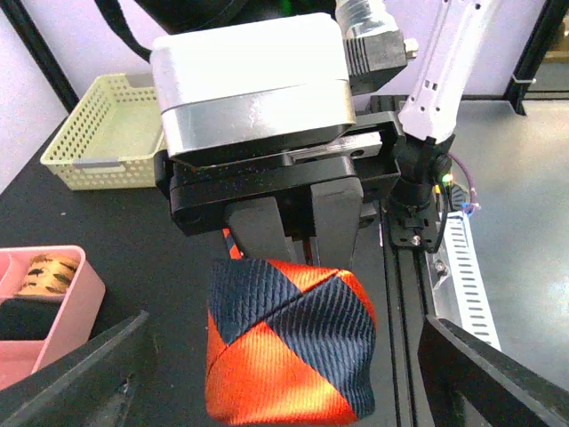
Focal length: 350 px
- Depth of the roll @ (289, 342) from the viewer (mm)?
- 70 millimeters
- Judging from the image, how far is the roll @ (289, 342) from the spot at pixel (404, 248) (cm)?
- 48.7 centimeters
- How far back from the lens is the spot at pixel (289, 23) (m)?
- 0.073 meters
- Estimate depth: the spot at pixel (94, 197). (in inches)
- 25.4 inches
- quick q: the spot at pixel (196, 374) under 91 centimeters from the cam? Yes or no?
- Yes
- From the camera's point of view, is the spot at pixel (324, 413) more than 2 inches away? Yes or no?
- Yes
